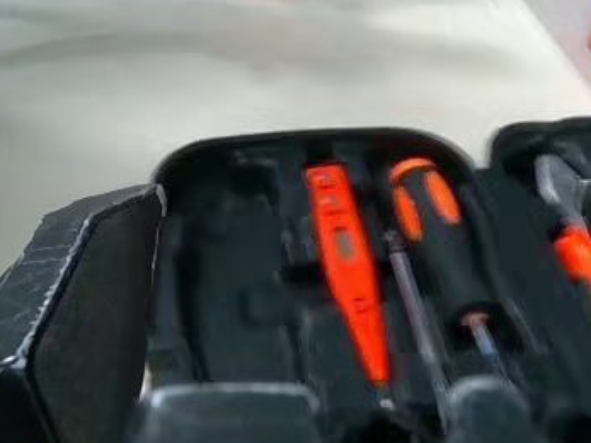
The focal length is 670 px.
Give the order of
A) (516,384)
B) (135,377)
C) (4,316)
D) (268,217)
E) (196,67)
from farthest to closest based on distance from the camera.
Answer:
(196,67) → (268,217) → (516,384) → (135,377) → (4,316)

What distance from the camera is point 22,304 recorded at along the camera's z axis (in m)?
0.064

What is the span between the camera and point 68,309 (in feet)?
0.217

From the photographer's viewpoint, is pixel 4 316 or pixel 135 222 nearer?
pixel 4 316

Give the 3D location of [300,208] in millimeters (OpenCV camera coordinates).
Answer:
(2, -5, 270)

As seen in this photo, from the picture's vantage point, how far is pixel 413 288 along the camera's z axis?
24.7cm

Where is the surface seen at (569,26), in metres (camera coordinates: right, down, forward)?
(0.191, -0.136, 0.451)

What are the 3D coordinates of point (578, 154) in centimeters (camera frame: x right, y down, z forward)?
(12.9, -3.1, 30.0)

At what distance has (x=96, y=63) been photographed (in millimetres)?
362

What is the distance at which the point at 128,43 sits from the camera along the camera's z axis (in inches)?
14.90

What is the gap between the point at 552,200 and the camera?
28.1cm

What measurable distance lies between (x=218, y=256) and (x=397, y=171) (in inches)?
3.28

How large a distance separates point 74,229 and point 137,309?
1.7cm

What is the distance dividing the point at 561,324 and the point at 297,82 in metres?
0.198

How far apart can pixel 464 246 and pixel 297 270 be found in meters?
0.064

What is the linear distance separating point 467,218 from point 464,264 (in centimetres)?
2.4

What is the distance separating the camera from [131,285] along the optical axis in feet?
0.280

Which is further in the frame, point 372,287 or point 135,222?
point 372,287

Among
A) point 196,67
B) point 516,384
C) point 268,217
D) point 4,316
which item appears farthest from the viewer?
point 196,67

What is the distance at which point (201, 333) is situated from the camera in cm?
23.2

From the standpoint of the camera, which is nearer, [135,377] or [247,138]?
[135,377]

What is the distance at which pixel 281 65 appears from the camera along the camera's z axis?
1.245ft

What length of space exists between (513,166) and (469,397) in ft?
0.886
